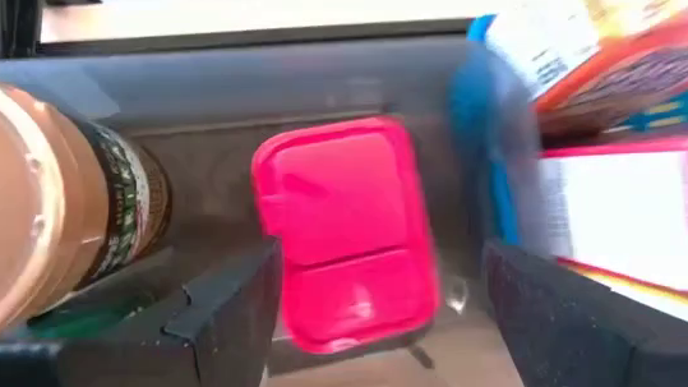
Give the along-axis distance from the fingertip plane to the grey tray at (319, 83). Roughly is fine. 11 centimetres.
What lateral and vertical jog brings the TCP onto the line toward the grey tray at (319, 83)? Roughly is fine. Left by 2 centimetres, up by 3 centimetres.
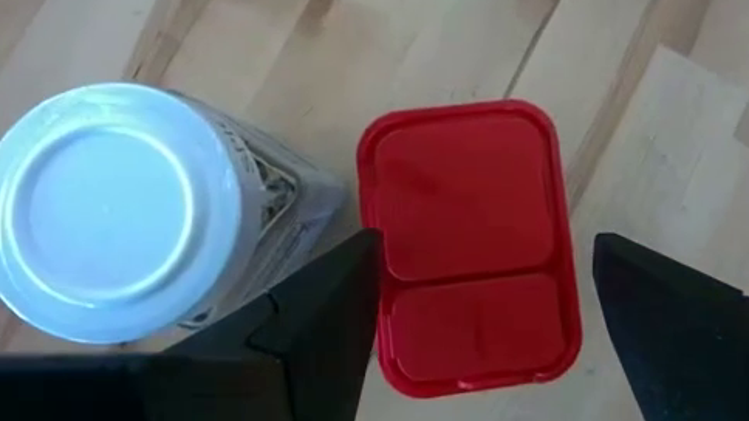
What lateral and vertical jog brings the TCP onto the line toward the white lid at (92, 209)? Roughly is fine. Left by 7 centimetres, up by 2 centimetres.
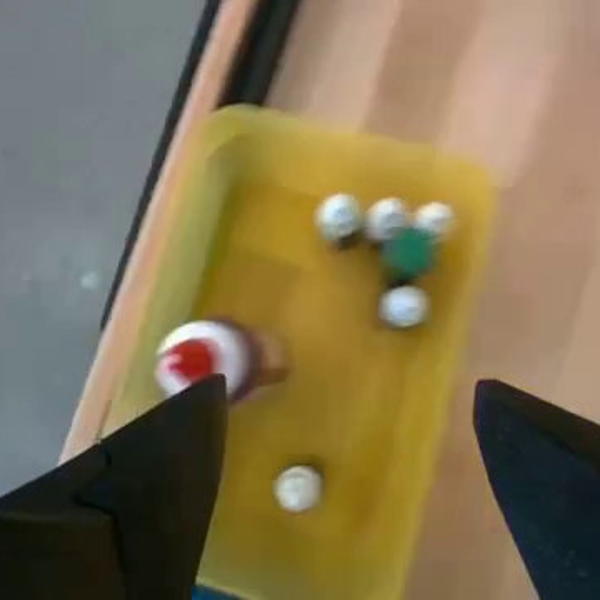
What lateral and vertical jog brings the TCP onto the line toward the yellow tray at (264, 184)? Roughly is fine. Left by 3 centimetres, up by 2 centimetres.
